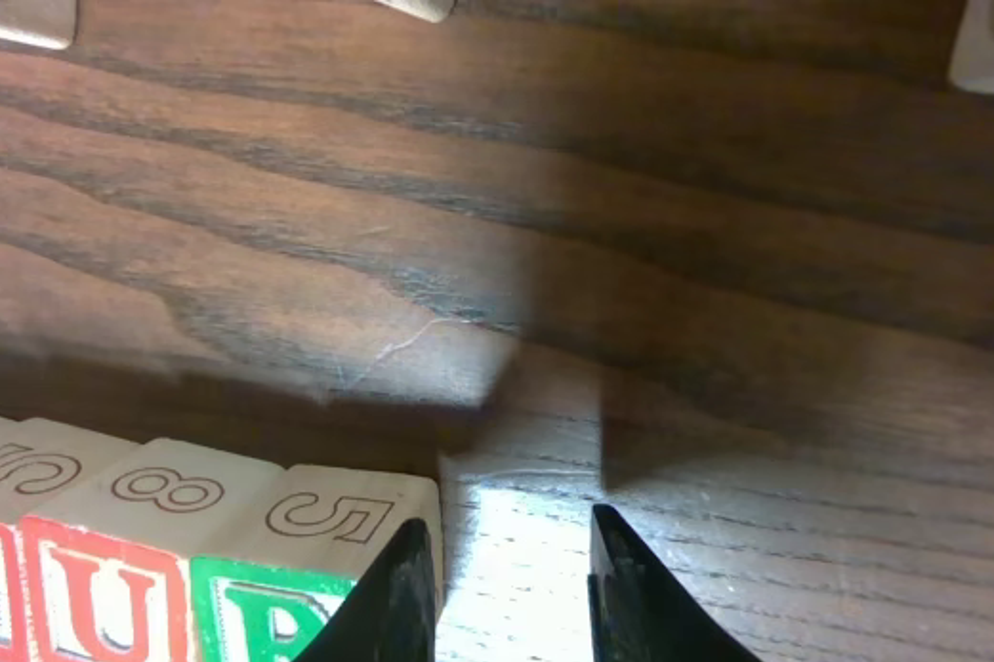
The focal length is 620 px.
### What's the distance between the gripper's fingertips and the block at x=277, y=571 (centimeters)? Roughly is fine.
3 centimeters, roughly.

